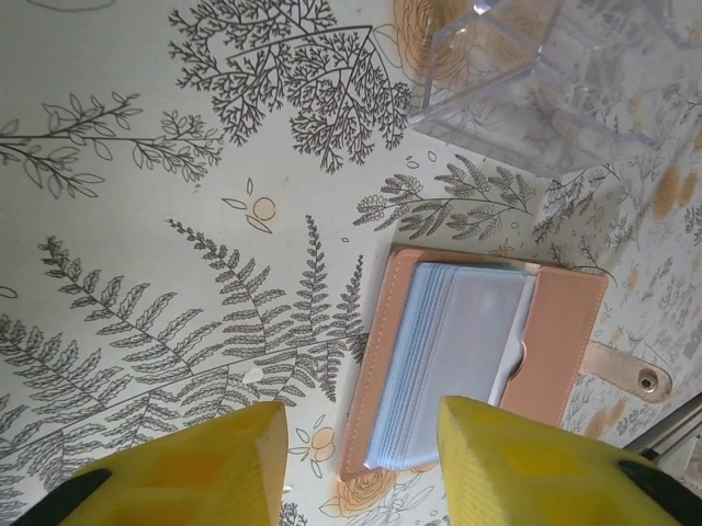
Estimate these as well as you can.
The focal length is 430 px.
| distance from camera to pixel x=231, y=199 (m) | 0.126 |
| viewer distance to pixel x=82, y=443 (m) | 0.121 |
| more distant: pixel x=472, y=341 or pixel x=110, y=75 | pixel x=472, y=341 |
| the card holder seen at x=483, y=362 range from camera (m) | 0.202 |
| pixel x=472, y=341 distance from the card holder seen at x=483, y=362 (m) | 0.018 |
